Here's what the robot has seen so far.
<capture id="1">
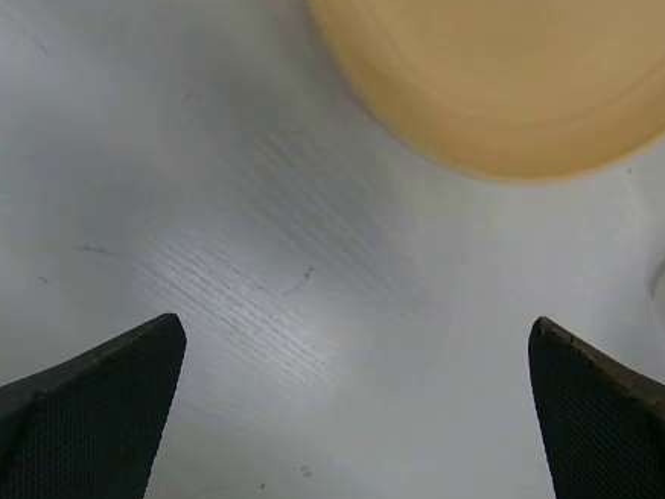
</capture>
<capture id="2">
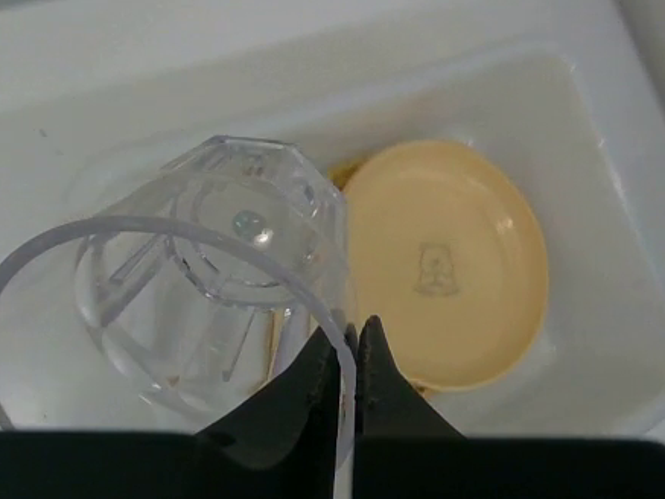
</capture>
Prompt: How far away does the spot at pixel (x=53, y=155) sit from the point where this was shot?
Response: 0.417 m

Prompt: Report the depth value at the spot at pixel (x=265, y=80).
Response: 0.490 m

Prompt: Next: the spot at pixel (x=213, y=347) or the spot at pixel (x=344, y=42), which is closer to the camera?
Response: the spot at pixel (x=213, y=347)

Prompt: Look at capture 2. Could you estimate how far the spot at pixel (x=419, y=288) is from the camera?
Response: 0.479 m

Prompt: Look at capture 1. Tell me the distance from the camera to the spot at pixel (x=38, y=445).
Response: 0.089 m

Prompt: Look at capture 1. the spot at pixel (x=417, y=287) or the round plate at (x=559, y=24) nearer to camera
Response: the round plate at (x=559, y=24)

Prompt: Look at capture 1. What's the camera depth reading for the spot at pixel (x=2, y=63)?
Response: 0.177 m

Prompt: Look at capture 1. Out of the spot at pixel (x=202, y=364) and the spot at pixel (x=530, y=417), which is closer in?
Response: the spot at pixel (x=202, y=364)

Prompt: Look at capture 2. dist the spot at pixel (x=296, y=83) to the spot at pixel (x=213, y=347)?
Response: 0.345 m

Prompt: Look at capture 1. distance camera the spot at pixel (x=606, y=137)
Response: 0.234 m

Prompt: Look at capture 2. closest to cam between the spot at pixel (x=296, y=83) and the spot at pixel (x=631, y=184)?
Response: the spot at pixel (x=296, y=83)

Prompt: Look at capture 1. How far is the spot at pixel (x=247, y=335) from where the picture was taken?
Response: 0.250 m

